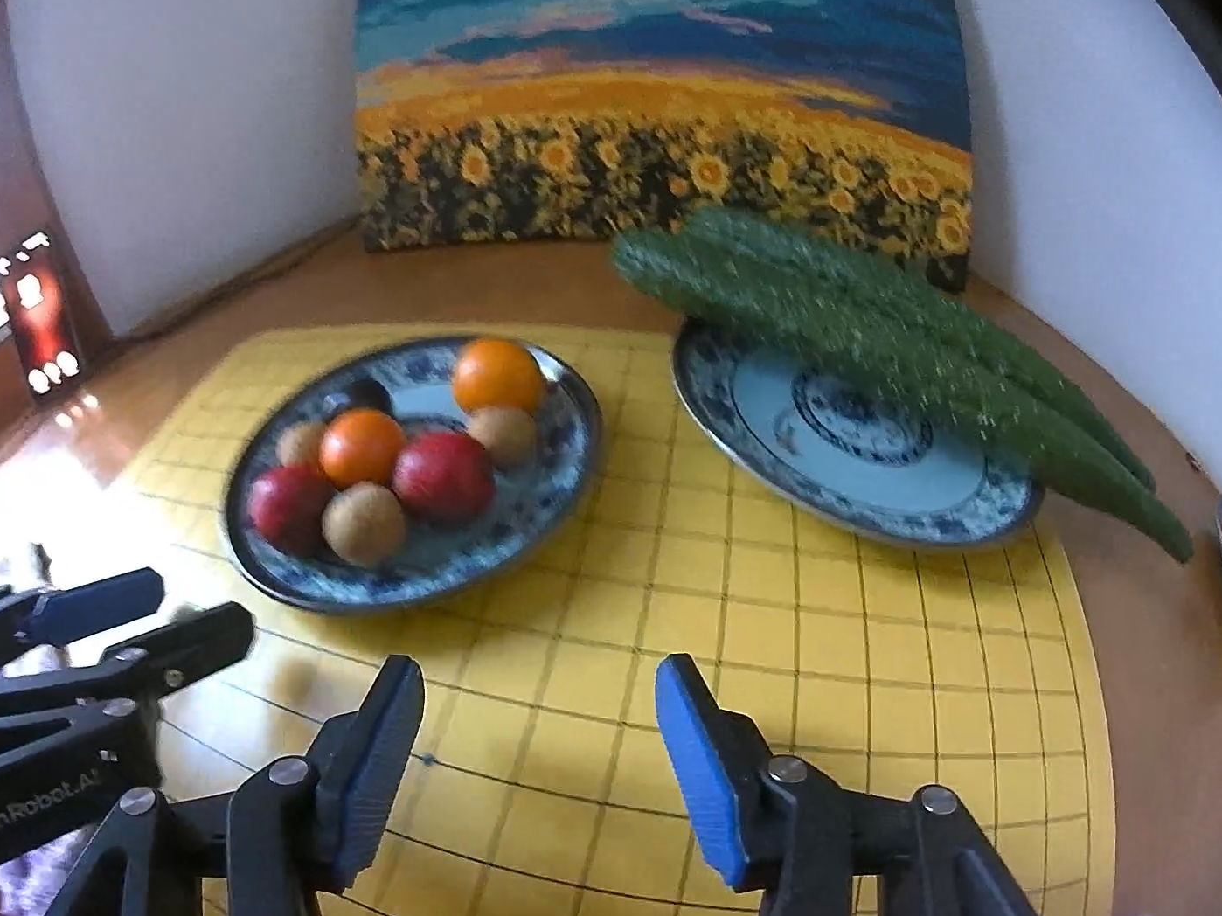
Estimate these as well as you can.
Moving the orange seen at (495,372) toward the fruit plate seen at (436,561): up or down, as seen in the picture? Answer: down
how far and which way, in camera directions (left/right, up/down, forward/back), is the orange seen at (495,372) from the red apple seen at (441,482)? Answer in centimetres. Positive means left and down and forward. Answer: [-1.3, -4.2, +3.0]
Based on the photo, is the orange seen at (495,372) too wide to grip with fingers that open to 2 cm? Answer: yes
If the fingers spread to 1.7 cm, is the red apple too wide for them? Answer: yes
